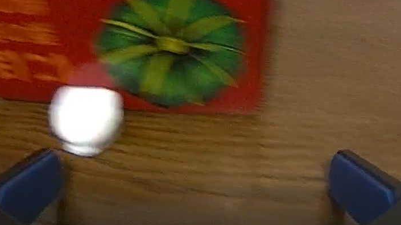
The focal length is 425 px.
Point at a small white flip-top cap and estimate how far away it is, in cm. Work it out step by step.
Location: (86, 118)
Endpoints: (48, 120), (123, 123)
Size in pixels = sqrt((123 - 48)^2 + (123 - 120)^2) = 75 px
Real size: about 3.4 cm
Depth = focal length * real size / size in pixels = 425 * 3.4 / 75 = 19.3 cm
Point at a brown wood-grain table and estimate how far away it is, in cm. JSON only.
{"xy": [396, 52], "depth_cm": 22.7}
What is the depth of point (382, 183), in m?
0.10
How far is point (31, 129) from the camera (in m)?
0.19
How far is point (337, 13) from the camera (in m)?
0.26
